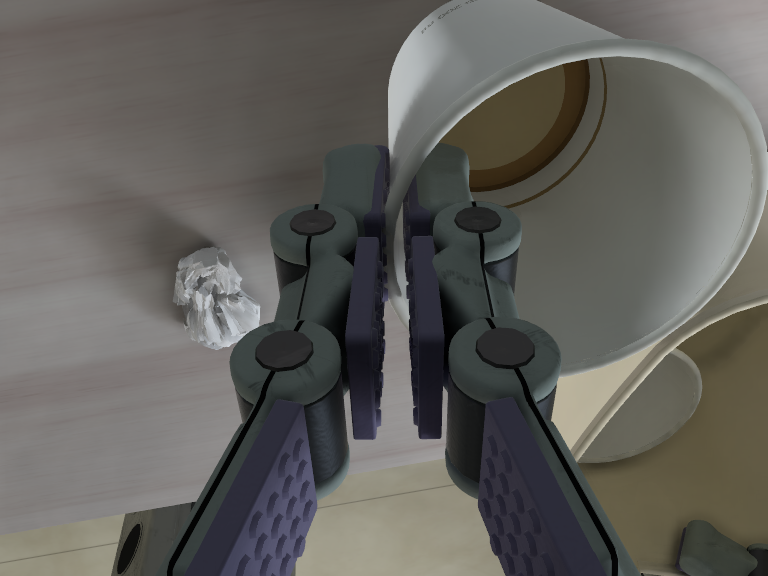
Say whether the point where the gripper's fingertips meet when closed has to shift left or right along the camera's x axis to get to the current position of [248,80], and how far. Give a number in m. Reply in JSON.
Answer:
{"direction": "left", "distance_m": 0.057}

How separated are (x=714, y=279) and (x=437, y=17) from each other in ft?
0.289

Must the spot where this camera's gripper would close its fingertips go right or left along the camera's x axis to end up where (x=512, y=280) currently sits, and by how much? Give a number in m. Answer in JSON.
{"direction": "right", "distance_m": 0.020}

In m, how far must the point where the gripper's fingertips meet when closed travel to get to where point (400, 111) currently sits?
0.031

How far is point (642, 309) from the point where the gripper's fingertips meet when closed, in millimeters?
62

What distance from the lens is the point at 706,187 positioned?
0.151 meters

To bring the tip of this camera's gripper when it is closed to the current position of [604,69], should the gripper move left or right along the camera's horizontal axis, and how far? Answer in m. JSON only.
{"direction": "right", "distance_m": 0.052}

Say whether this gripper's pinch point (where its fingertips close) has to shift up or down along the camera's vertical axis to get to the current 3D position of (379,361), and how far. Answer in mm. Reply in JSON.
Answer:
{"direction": "down", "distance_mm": 22}

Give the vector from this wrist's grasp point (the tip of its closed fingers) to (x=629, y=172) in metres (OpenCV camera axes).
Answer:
(0.058, -0.018, 0.036)

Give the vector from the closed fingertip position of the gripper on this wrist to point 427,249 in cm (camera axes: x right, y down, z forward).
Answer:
(0.5, 0.4, -2.4)

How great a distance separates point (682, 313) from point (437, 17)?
9.0 cm

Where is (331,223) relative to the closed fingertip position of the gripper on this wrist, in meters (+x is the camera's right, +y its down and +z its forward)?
(-0.011, 0.000, -0.020)

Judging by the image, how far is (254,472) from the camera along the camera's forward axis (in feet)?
0.266

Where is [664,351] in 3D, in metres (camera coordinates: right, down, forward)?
(0.084, 0.019, 0.214)

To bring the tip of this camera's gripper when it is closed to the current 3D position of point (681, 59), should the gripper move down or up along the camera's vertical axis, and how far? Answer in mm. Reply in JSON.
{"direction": "up", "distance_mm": 27}

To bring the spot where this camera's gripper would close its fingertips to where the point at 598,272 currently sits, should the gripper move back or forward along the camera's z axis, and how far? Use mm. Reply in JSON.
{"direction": "forward", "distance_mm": 34}

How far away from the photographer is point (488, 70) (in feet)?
0.410

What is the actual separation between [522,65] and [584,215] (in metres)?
0.079

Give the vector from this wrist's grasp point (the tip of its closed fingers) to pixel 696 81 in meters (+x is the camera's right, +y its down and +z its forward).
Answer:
(0.055, -0.028, -0.008)

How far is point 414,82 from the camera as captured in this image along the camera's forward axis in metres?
0.153
